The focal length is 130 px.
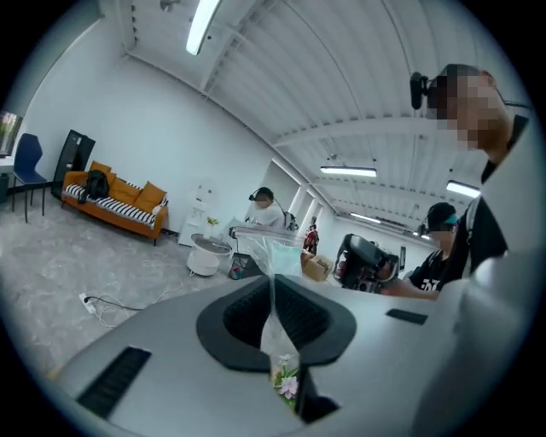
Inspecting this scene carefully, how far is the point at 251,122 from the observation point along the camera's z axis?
7.891 ft

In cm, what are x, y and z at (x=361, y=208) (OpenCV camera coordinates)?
(349.3, -25.1, 439.2)

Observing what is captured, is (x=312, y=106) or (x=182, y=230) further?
(x=182, y=230)

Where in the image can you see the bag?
(278, 253)

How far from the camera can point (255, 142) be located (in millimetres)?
2807

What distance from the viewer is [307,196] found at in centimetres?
476.2

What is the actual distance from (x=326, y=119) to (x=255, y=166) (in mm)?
1847

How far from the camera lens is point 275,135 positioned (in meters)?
2.734

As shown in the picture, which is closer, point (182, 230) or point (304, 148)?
point (182, 230)

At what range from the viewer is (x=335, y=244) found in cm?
570.9

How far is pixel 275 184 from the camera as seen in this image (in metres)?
3.634

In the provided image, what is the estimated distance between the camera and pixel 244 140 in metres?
2.634

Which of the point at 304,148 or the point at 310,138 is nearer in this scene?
the point at 310,138

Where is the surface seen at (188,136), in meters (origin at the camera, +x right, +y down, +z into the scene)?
(-1.566, -1.475, 1.950)

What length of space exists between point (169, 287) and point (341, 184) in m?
4.303

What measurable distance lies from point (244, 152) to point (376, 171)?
2.709 metres

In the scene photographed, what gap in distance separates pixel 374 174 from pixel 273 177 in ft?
8.018

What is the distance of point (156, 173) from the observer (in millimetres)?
1791
